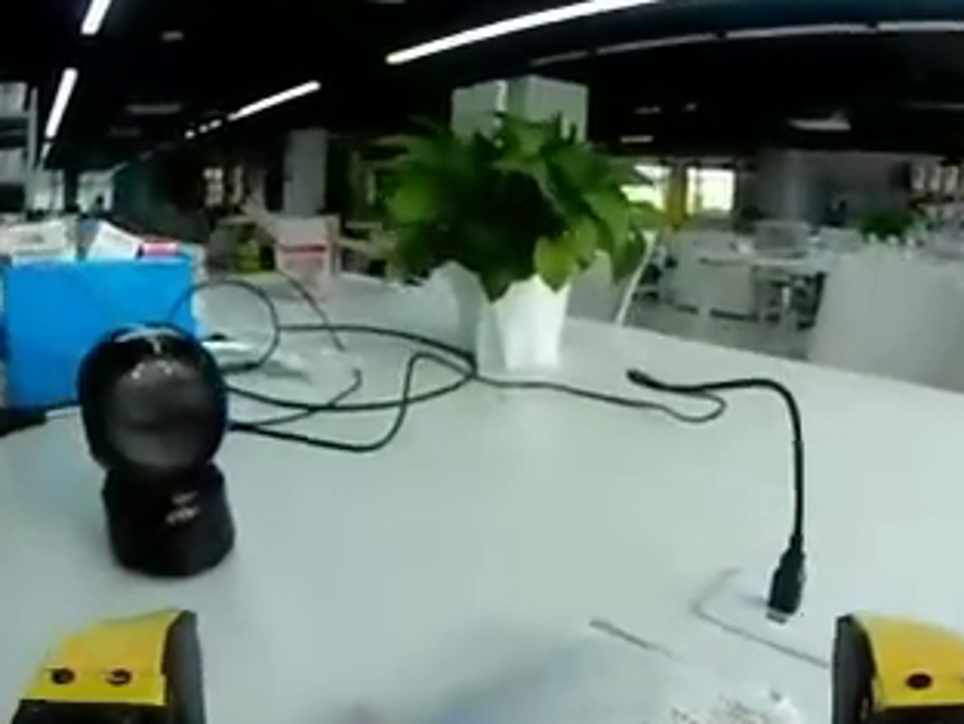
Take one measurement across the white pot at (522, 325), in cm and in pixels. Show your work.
Physical size ≈ 10.4 cm
Opposite edges: (478, 326), (562, 326)
Size in pixels = 562 - 478 = 84 px
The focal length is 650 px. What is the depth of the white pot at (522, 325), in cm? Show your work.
Distance = focal length · physical size / size in pixels = 650 · 10.4 / 84 = 80.5 cm
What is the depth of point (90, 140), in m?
5.234
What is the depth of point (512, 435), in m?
0.579
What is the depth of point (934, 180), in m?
4.550
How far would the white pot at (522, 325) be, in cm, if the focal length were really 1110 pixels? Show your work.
Distance = focal length · physical size / size in pixels = 1110 · 10.4 / 84 = 137.4 cm
